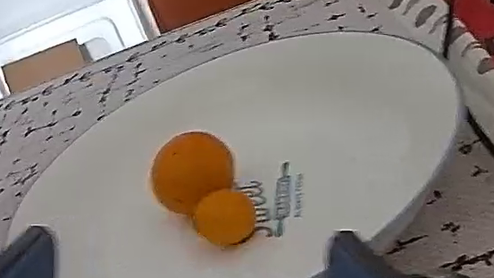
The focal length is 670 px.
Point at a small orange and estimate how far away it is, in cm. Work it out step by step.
Pixel: (196, 163)
Edge pixels: (155, 194), (225, 145)
Span in pixels = √((225 - 155)² + (194 - 145)²) = 85 px
Physical span ≈ 3.9 cm
Distance = focal length · physical span / span in pixels = 670 · 3.9 / 85 = 30.7 cm
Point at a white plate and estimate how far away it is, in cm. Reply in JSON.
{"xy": [339, 126], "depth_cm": 31.1}
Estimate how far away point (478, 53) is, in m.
0.314
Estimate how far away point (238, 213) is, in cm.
27.1
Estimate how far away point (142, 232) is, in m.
0.306
